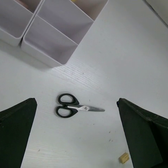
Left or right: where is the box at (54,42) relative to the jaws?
That's left.
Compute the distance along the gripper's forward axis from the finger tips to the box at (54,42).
18.2 cm or so.
